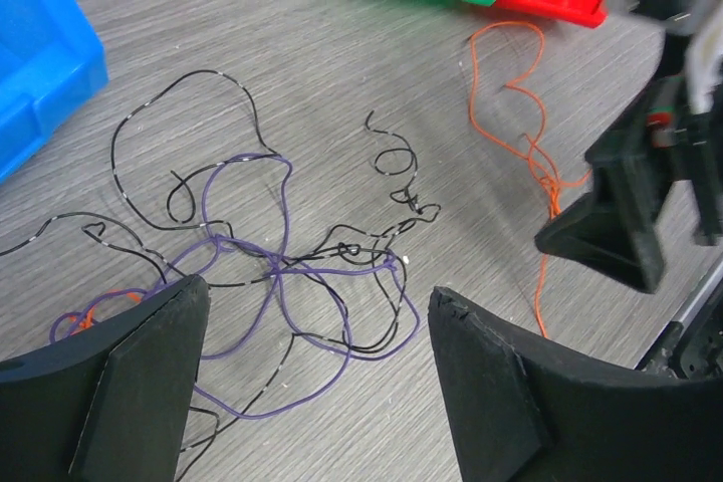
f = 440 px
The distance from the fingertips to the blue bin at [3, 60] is 0.214m.
